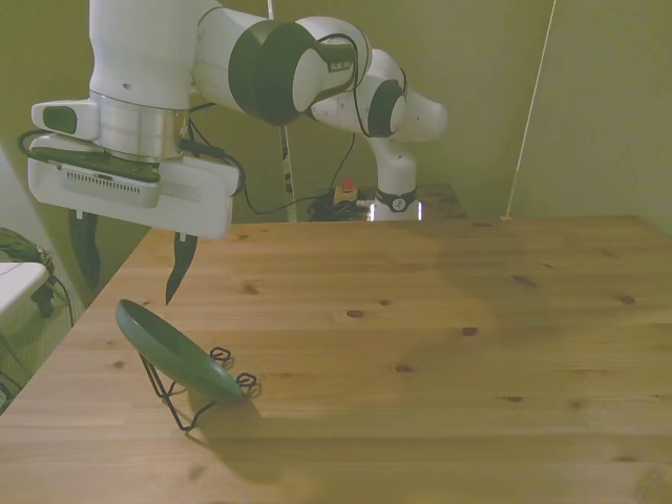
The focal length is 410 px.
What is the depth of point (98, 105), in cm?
36.1
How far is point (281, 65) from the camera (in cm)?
37.7
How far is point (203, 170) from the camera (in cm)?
40.7
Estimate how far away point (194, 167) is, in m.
0.406
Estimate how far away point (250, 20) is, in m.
0.390
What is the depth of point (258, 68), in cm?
37.4
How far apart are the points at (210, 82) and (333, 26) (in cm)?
24.9
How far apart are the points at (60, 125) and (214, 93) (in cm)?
14.4
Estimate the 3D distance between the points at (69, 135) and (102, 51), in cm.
8.9
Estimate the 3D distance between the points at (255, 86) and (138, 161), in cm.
13.4
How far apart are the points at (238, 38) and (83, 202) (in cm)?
22.8
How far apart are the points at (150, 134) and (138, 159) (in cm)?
3.2
